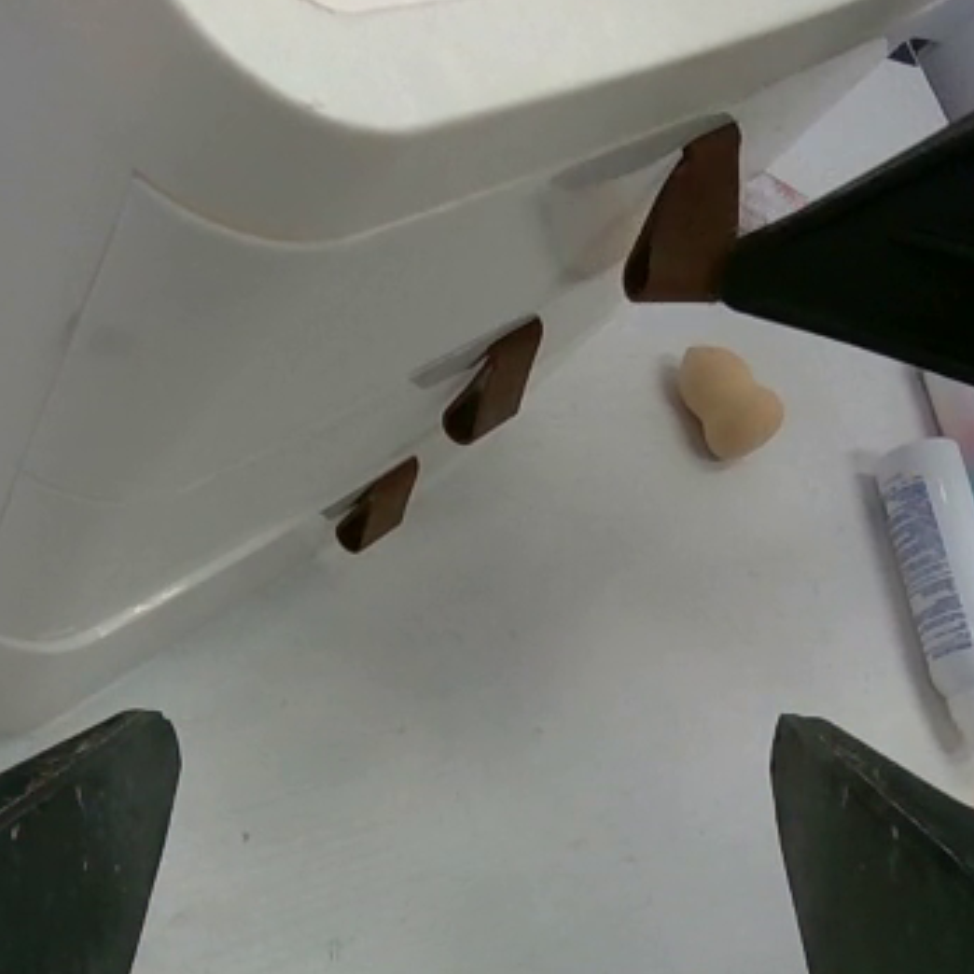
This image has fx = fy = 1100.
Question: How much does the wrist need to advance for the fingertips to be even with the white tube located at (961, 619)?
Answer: Looks like 25.4 cm.

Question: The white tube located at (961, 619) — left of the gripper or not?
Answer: nope

